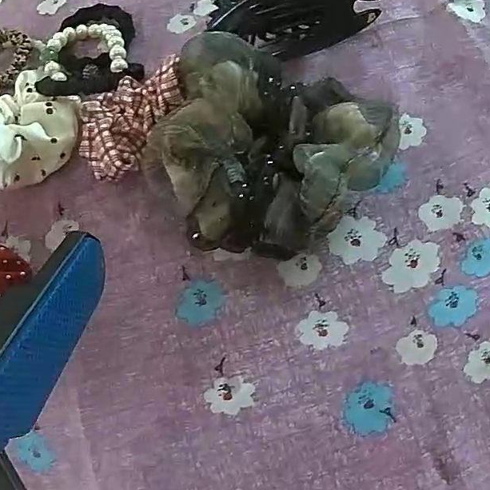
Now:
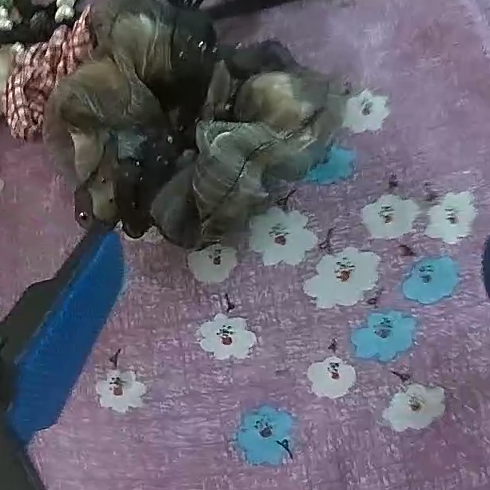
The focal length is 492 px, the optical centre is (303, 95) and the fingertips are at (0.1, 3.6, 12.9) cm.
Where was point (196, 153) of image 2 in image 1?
[291, 172]
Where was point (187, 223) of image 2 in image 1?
[295, 230]
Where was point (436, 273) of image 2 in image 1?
[485, 251]
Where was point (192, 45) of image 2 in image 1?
[272, 84]
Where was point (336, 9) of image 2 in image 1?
[368, 50]
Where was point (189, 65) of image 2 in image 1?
[271, 101]
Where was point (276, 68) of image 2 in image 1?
[339, 100]
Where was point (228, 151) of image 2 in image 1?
[326, 166]
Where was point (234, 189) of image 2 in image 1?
[336, 195]
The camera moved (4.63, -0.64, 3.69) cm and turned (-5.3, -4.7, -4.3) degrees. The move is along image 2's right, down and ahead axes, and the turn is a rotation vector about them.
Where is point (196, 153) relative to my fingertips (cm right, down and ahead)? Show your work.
In image 1: (291, 172)
Lens distortion: small
With the camera's turn undone = (291, 172) rotated by (5.3, 4.7, 4.3) degrees = (327, 126)
Parallax in x = 327 - 196 = 131 px
Pixels from centre = 327 - 303 = 24 px
Depth = (focal length * move right - pixels from centre * move ahead) / parallax = (492 * 4.63 - 24 * 3.69) / 131 = (2277.96 - 88.56) / 131 = 2189.4 / 131 = 16.7 cm
Right of the camera = (x - centre x) * depth / focal length = (196 - 303) * 16.7 / 492 = -3.6 cm
Down from the camera = (y - centre y) * depth / focal length = (153 - 95) * 16.7 / 492 = 2.0 cm
From the fingertips = (right, down, depth) - fingertips = (-3.6, 2.0, 16.7) - (0.1, 3.6, 12.9) = (-3.7, -1.6, 3.8) cm
Would the fingertips close on that exact spot? no
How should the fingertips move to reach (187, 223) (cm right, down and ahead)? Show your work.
In image 1: (295, 230)
Lens distortion: small
With the camera's turn undone = (295, 230) rotated by (5.3, 4.7, 4.3) degrees = (327, 183)
Parallax in x = 327 - 187 = 140 px
Pixels from centre = 327 - 303 = 24 px
Depth = (focal length * move right - pixels from centre * move ahead) / parallax = (492 * 4.63 - 24 * 3.69) / 140 = (2277.96 - 88.56) / 140 = 2189.4 / 140 = 15.6 cm
Right of the camera ≈ -3.9 cm
Down from the camera ≈ 4.3 cm
From the fingertips = (right, down, depth) - fingertips = (-3.9, 4.3, 15.6) - (0.1, 3.6, 12.9) = (-4.0, 0.7, 2.7) cm
Would the fingertips close on that exact spot? no
